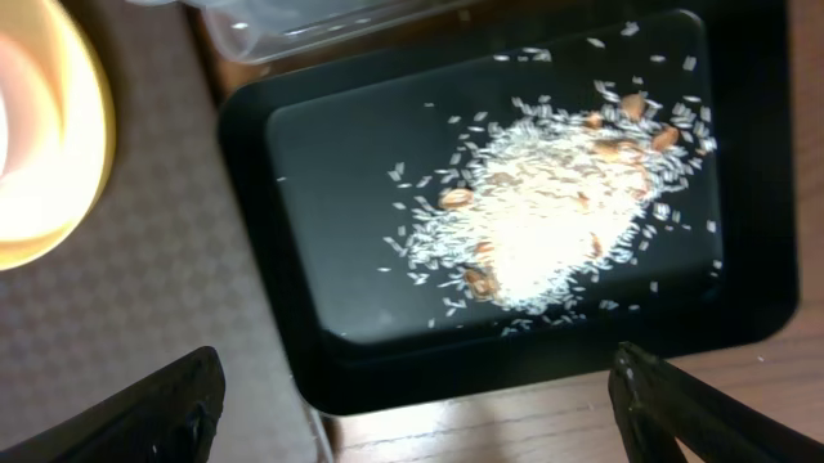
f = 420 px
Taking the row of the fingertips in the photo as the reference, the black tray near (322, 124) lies above it.
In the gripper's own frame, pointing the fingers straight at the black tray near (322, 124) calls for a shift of 5cm left and 3cm up.
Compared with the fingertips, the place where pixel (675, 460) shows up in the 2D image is lower.
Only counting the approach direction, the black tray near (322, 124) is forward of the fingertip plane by 17cm.
